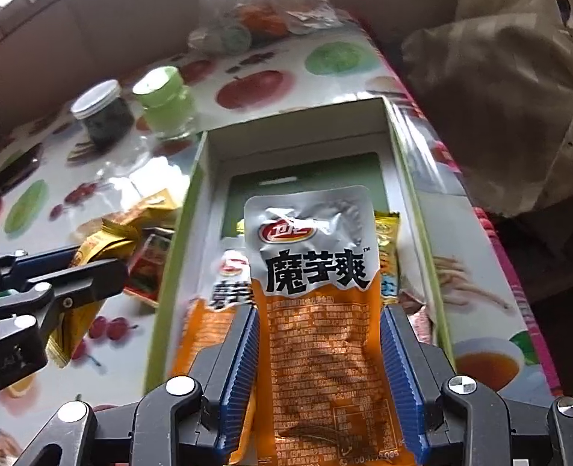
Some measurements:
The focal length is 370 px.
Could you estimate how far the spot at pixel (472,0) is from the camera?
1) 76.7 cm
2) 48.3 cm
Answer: 2)
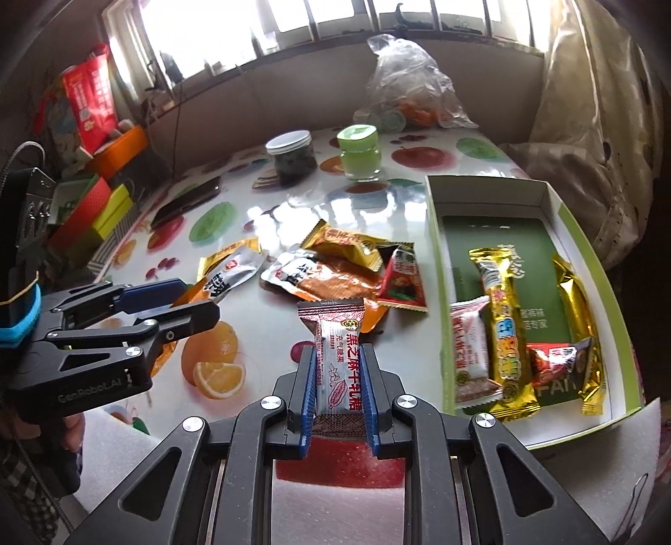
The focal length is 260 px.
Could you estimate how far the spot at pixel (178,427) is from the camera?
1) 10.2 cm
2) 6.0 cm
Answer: 2)
